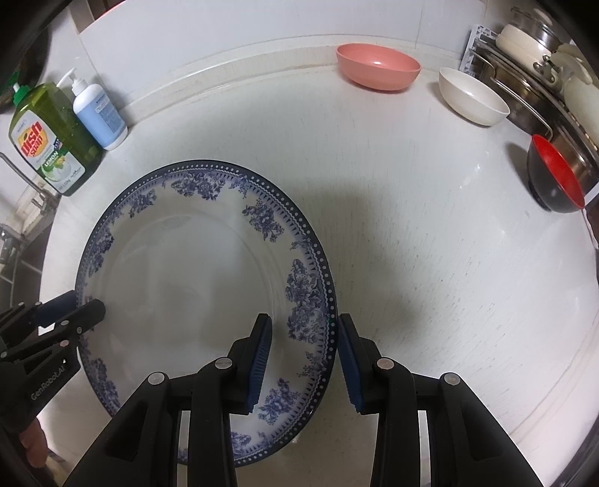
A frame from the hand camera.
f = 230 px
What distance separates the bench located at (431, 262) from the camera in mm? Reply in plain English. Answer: About 166 mm from the camera.
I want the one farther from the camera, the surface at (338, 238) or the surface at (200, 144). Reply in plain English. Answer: the surface at (200, 144)
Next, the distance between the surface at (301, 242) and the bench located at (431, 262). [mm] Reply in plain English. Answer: The distance is about 109 mm.
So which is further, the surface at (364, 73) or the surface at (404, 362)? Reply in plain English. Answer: The surface at (364, 73) is the more distant one.
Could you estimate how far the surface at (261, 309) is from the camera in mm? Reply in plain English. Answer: About 135 mm.
